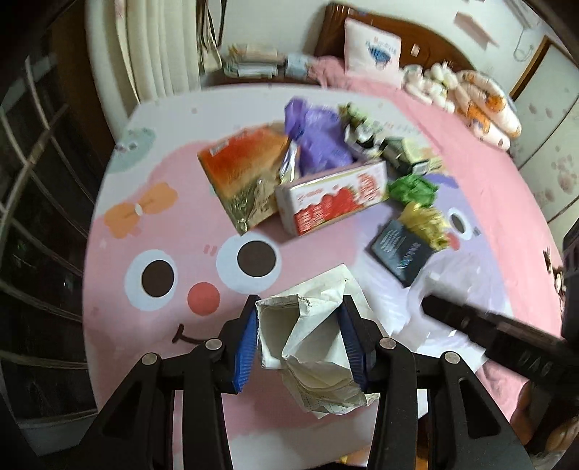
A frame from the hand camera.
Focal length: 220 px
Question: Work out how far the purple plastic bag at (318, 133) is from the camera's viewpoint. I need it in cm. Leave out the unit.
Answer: 29.0

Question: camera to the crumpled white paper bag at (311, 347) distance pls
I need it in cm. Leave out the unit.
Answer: 10.3

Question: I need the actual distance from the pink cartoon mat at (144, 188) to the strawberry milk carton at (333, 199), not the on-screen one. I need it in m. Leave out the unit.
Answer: 0.242

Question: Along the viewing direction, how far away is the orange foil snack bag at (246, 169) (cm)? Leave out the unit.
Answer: 25.1

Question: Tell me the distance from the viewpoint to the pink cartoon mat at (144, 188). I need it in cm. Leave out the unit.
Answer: 23.9

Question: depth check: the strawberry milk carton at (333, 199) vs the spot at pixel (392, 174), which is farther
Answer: spot at pixel (392, 174)

